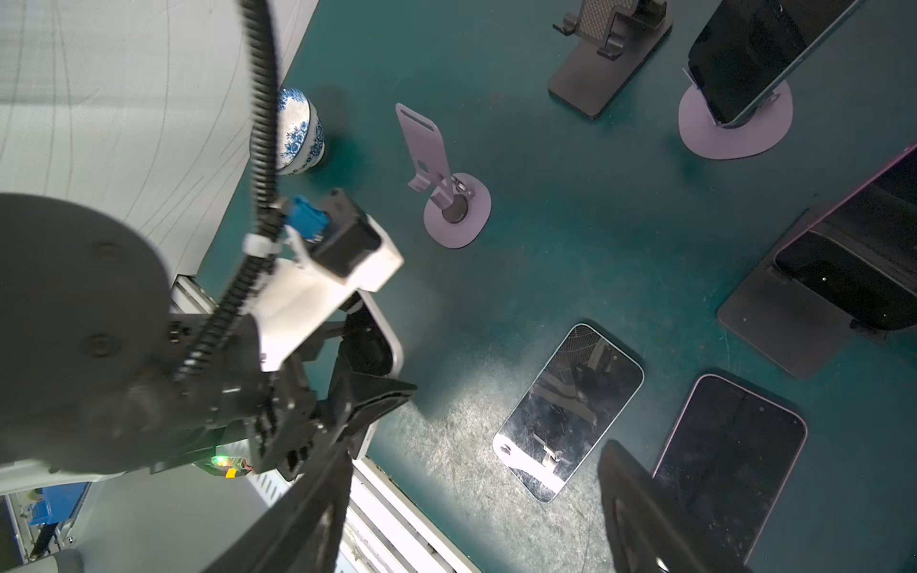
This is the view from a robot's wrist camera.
**Going sideways, which direction moves the gripper away from the purple stand at x=714, y=142: right or left?**
Left

**Does the silver flat-edged smartphone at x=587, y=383 lie more than 110 mm away from the gripper's fingertips in a direct line? Reply YES or NO.**
YES

**In the camera image, which side of the gripper is the purple-edged phone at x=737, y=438 on: left or right?**
Right

**Does a leftward translation of the gripper move it toward the small lilac stand at x=434, y=177? Reply YES or NO.**
YES

**Is the gripper's fingertip position past the purple-edged phone after moving 60 mm forward? Reply YES or NO.**
NO

**I need the gripper to get away from the small lilac stand at x=434, y=177. In the image, should it go down or up?**
Down

**In the frame, which way do you look from the silver flat-edged smartphone to find the purple stand at x=714, y=142: down or up?**
Up

